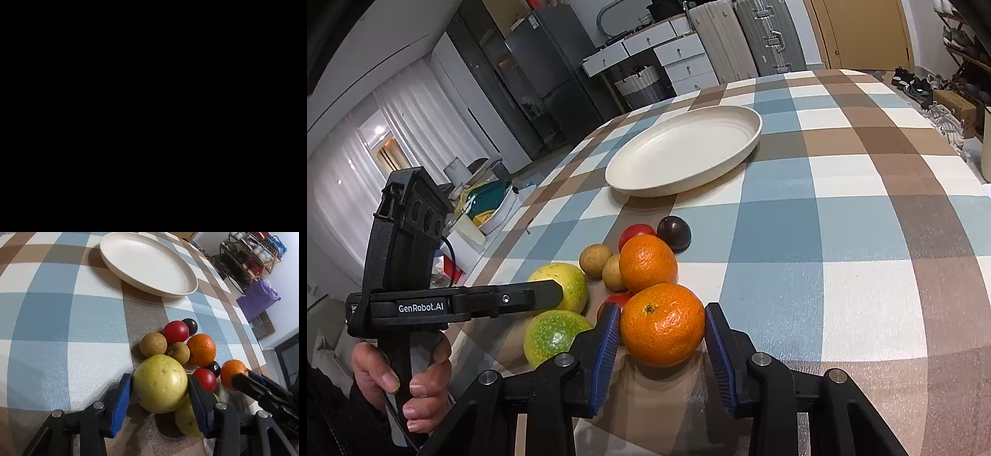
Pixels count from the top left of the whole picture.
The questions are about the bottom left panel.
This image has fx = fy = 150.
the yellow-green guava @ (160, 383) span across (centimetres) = 4
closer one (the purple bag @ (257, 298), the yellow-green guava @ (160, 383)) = yellow-green guava
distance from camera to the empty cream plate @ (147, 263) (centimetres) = 25
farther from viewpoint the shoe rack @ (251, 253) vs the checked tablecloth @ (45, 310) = shoe rack
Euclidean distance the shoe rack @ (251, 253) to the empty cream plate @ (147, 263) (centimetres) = 150
